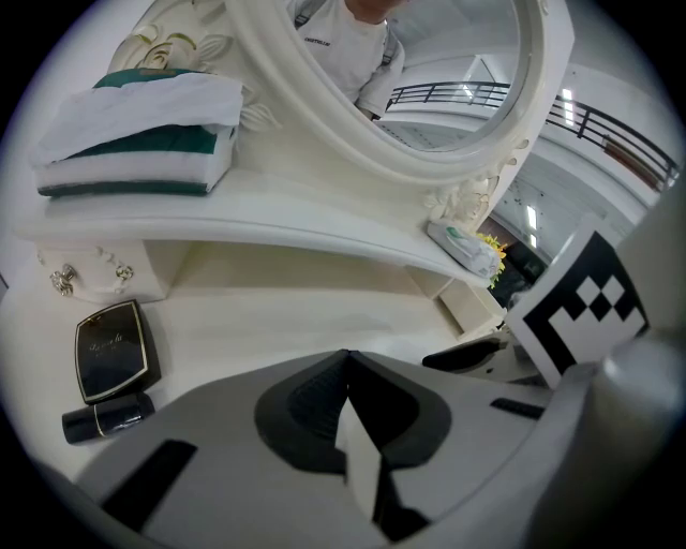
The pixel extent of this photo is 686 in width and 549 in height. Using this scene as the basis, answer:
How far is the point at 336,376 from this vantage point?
88 mm

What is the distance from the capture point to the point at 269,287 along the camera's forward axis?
16.1cm

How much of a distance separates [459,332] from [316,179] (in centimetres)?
33.6

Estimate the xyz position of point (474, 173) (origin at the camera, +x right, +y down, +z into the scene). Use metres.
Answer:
(0.226, -0.177, 0.213)

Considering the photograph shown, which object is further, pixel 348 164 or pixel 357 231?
pixel 348 164

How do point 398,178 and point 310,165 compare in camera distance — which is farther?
point 398,178

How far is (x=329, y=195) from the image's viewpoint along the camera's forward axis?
0.626 feet

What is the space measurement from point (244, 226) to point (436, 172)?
0.254 meters

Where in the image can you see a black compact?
(110,350)

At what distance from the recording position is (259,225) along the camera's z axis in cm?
8.4

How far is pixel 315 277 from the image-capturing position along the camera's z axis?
0.205 m

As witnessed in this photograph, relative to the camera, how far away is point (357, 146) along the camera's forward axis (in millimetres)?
150

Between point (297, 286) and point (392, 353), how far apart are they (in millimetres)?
131

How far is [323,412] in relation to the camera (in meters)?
0.073

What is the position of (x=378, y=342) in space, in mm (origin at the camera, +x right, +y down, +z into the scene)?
(37, 77, 170)

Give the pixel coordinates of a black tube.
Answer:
[105,417]

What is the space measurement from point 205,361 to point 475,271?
354mm

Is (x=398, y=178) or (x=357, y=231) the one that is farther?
(x=398, y=178)

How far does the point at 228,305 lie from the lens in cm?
12.6
